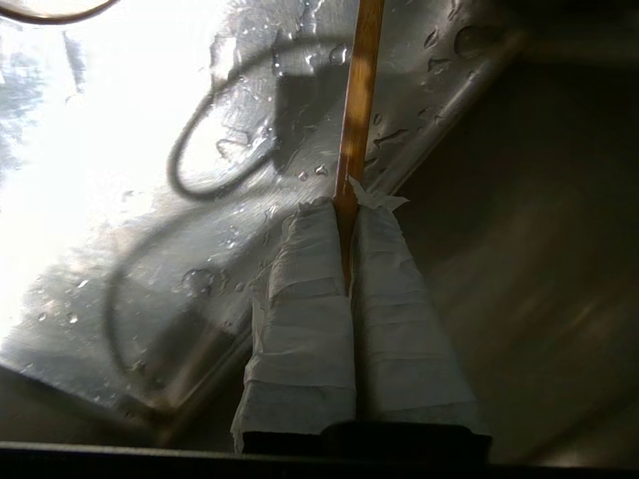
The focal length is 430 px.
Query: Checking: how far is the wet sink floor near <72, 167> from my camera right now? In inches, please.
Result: 9.5 in
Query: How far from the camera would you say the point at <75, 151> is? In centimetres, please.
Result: 23.9 cm
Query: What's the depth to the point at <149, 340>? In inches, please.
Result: 11.6 in
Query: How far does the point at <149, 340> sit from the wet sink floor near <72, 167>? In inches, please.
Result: 5.0 in
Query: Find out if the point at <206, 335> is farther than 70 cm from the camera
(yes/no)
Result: no
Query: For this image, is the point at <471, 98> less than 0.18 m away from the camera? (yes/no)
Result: no
